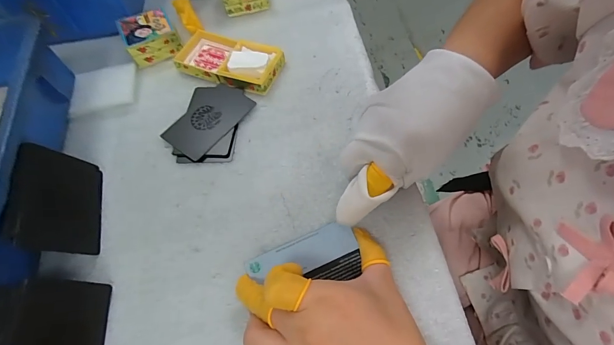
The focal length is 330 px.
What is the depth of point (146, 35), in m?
0.36
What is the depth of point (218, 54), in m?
0.34
